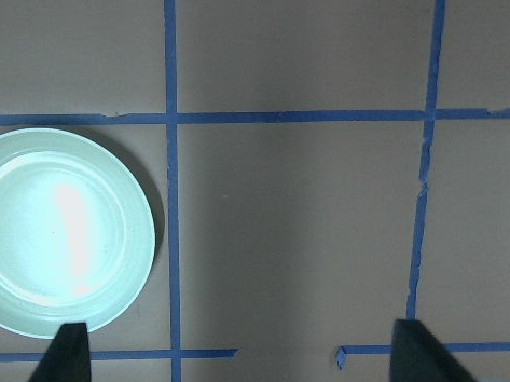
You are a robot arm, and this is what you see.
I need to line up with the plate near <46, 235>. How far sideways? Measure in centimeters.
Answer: left: 16.7
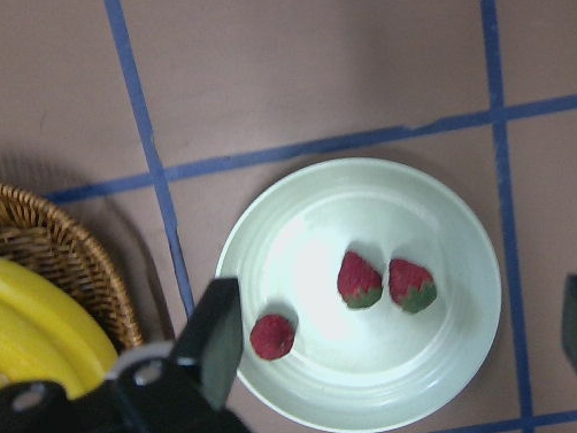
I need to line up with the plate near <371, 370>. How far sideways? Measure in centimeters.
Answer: left: 0.9
